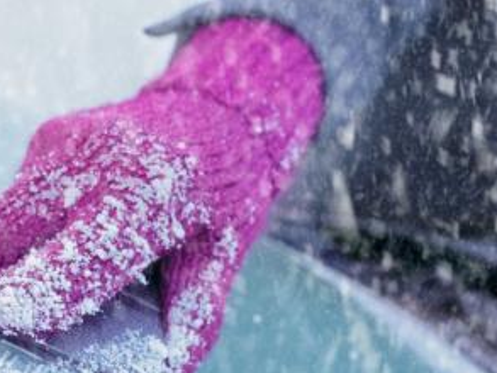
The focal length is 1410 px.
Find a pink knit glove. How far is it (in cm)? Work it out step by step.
Pixel: (155, 189)
Endpoints: (2, 328), (311, 53)
Apparent size = sqrt((311 - 2)^2 + (328 - 53)^2) = 414 px
Actual size: about 14.0 cm
Distance from the camera = focal length * actual size / apparent size = 1410 * 14.0 / 414 = 47.7 cm
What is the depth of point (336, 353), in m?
0.587
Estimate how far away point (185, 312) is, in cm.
46.8
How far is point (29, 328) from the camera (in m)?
0.417
